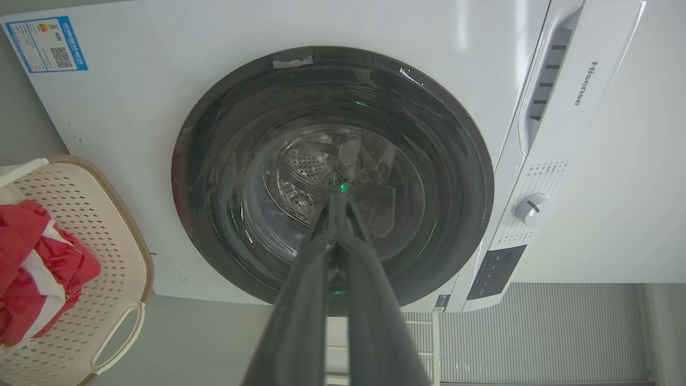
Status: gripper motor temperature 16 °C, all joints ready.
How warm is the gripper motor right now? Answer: The gripper motor is at 16 °C.
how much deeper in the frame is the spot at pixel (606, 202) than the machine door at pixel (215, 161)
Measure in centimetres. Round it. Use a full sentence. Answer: Compared with the machine door at pixel (215, 161), the spot at pixel (606, 202) is farther from the lens by 24 cm.
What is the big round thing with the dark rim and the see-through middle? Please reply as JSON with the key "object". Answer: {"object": "washing machine door"}
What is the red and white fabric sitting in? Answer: The red and white fabric is in a pale plastic basket with small holes in it.
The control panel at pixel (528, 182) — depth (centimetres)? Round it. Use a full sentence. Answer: The control panel at pixel (528, 182) appears at a camera distance of 43 cm.
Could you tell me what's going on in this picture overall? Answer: The camera is looking at a white Hisense front-loading washing machine, which appears turned on its side in the photo. A dark gripper reaches in front of its closed round door, and a basket holding red and white fabric is at the left edge.
